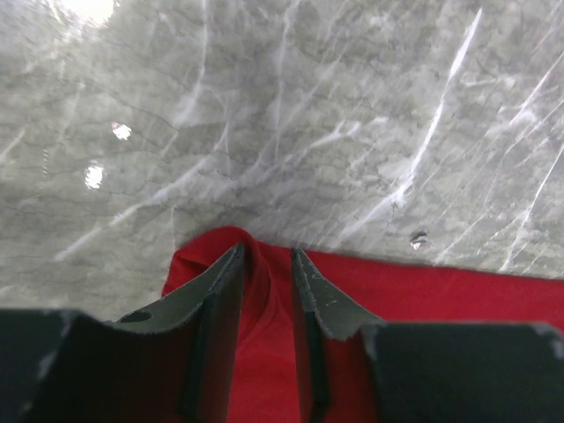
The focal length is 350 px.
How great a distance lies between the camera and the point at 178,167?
152 millimetres

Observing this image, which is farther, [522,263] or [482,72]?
[522,263]

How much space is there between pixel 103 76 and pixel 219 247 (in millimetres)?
88

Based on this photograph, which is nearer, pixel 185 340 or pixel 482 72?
pixel 185 340

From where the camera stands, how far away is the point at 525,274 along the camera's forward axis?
269 millimetres

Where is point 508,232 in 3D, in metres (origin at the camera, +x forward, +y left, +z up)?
(0.240, -0.161, -0.013)

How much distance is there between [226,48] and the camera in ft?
0.450

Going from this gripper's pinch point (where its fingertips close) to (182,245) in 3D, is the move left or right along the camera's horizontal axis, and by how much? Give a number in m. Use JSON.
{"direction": "left", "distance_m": 0.042}

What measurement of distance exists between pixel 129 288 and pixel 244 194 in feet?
0.243

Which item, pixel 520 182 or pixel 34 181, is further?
pixel 520 182

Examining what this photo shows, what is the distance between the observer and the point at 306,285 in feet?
0.327

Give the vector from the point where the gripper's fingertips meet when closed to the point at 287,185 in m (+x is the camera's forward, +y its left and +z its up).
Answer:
(0.022, -0.009, 0.032)

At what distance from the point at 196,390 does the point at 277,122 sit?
117 mm

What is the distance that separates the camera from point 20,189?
0.136 metres

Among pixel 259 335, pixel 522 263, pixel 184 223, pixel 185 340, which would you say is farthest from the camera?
pixel 522 263

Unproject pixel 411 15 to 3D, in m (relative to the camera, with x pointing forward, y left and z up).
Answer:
(0.154, -0.059, 0.089)

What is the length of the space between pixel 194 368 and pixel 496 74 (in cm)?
20.2

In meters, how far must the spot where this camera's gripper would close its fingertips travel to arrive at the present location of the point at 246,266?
0.030

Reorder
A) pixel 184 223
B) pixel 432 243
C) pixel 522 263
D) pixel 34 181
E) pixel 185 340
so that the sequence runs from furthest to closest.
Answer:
1. pixel 522 263
2. pixel 432 243
3. pixel 184 223
4. pixel 34 181
5. pixel 185 340

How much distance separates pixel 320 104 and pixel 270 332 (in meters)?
0.130

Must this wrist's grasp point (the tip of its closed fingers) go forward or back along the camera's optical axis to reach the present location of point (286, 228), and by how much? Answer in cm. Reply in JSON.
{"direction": "forward", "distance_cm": 3.3}

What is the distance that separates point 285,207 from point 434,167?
0.090m

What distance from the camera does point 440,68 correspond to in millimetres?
169

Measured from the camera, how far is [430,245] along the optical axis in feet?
0.728

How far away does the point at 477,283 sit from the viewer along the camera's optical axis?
24.8 cm

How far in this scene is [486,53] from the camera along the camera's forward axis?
17.4 cm

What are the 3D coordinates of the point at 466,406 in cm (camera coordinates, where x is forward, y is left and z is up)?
(2.9, -1.6, -1.6)
